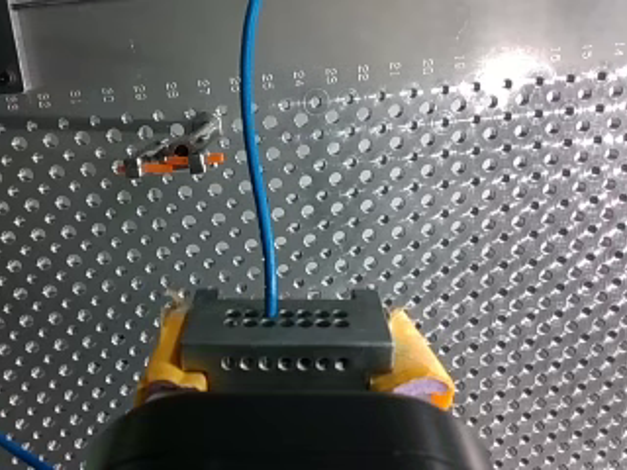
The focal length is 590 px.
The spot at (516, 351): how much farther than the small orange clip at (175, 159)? About 213 millimeters
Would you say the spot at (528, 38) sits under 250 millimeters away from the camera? No
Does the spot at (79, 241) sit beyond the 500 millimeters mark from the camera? No
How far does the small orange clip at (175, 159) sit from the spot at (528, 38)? About 258 millimeters
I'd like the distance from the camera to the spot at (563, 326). About 432 millimeters
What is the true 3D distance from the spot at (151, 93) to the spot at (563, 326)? About 325 millimeters
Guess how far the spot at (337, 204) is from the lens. About 397 millimeters
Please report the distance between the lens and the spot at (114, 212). About 387 millimeters
